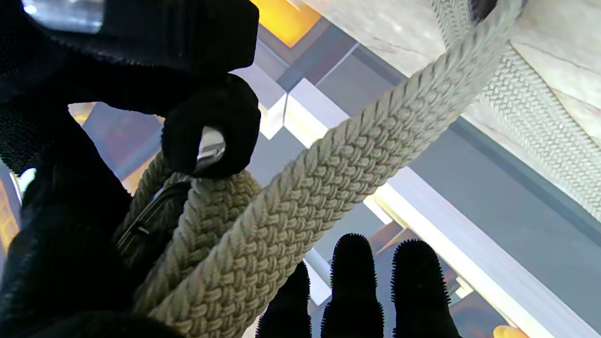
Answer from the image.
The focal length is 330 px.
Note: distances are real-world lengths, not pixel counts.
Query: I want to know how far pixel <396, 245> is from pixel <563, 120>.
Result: about 8.2 in
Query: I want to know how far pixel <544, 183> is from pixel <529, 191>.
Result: about 0.7 in
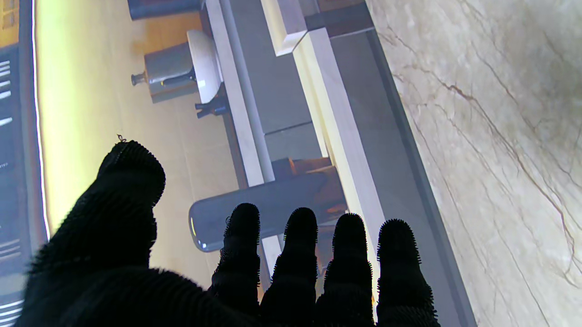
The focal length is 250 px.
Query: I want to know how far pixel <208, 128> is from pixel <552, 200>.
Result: about 16.8 in
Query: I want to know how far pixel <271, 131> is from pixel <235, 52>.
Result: about 6.4 in
